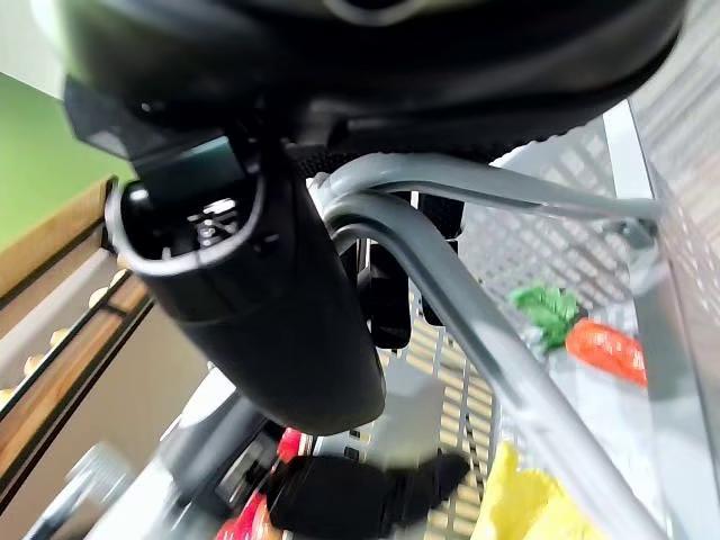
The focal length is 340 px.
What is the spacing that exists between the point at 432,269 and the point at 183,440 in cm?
16.6

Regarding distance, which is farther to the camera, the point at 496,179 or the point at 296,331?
the point at 496,179

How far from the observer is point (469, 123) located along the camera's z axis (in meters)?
0.06

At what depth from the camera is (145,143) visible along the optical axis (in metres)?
0.05

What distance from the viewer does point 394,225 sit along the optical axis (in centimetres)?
8.2

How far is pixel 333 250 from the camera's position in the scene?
0.219ft

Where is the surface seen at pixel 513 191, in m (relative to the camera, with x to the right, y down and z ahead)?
(0.046, -0.027, 0.102)

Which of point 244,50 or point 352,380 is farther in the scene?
point 352,380

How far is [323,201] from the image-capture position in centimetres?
10.3

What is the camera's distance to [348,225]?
86mm

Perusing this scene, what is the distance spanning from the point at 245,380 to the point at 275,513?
12.5 cm

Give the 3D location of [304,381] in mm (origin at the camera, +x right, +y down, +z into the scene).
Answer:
(-12, 22, 73)

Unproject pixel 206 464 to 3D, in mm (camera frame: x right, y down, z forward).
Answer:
(-76, 91, 170)

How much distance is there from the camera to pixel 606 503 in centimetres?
8.7

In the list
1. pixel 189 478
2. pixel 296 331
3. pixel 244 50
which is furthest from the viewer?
pixel 189 478

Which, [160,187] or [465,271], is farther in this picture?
[465,271]

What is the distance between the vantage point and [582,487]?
8.2 centimetres

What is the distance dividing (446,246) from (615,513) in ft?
0.28

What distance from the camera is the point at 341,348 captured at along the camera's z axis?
0.235ft

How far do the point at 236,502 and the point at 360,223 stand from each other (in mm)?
164

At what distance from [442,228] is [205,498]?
174 millimetres

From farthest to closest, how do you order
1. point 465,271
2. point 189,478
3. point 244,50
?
point 189,478, point 465,271, point 244,50

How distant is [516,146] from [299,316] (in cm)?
5.1
